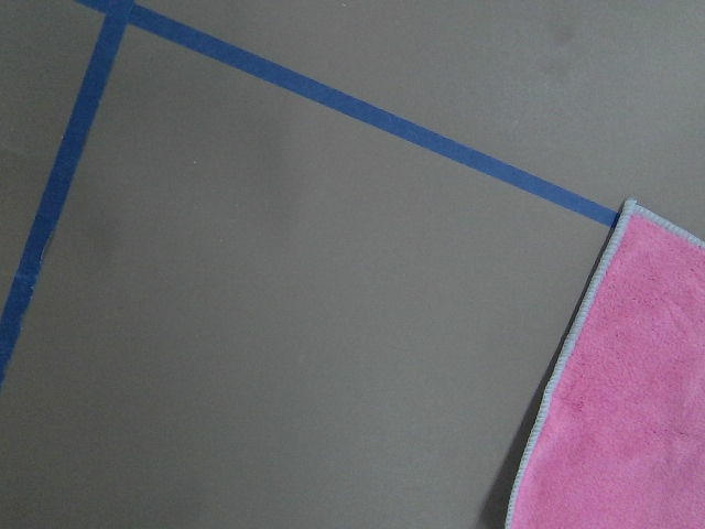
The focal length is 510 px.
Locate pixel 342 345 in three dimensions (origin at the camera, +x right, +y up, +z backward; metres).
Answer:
(-0.006, -0.044, -0.286)

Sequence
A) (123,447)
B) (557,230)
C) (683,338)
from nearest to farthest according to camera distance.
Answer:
(123,447)
(557,230)
(683,338)

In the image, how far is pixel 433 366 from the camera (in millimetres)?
299

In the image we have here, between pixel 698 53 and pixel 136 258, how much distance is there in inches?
14.02

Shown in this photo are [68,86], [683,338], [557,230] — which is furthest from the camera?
[683,338]

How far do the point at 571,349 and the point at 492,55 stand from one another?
7.18 inches

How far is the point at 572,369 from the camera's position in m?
0.32

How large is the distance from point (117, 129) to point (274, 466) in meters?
0.20

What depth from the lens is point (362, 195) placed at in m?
0.28

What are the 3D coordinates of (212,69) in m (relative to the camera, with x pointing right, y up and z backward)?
(-0.071, 0.099, -0.258)

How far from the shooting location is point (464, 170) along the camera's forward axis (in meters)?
0.29

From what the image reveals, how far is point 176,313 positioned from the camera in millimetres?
266

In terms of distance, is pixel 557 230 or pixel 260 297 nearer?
pixel 260 297

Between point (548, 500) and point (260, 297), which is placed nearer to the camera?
point (260, 297)

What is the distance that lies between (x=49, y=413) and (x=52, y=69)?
0.17 metres

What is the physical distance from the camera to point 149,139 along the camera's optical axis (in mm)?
255

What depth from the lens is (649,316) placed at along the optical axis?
32.7 centimetres

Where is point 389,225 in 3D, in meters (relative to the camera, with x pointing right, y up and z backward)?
(0.021, 0.023, -0.286)

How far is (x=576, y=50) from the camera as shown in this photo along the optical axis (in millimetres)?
300

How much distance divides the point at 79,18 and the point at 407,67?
165mm

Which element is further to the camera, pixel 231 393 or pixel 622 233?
pixel 622 233

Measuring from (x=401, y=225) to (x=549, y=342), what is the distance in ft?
0.39

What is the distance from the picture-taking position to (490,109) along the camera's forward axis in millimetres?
292
